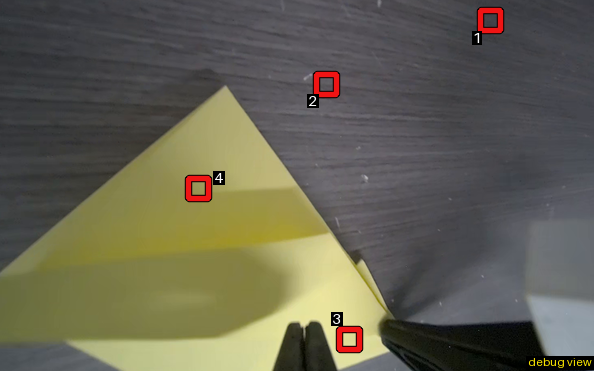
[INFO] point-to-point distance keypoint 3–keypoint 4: 12.3 centimeters
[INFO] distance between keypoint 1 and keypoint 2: 9.9 centimeters
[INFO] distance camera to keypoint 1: 13.7 centimeters
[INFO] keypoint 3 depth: 16.0 centimeters
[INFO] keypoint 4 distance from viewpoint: 10.1 centimeters
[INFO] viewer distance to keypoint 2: 11.1 centimeters
